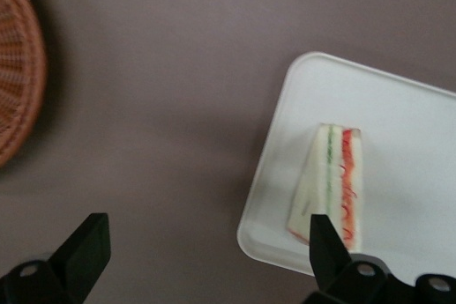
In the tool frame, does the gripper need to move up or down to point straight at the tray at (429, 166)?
down
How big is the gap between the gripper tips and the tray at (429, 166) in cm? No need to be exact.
34 cm
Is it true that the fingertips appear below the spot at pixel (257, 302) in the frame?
no
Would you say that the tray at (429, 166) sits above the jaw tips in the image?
yes
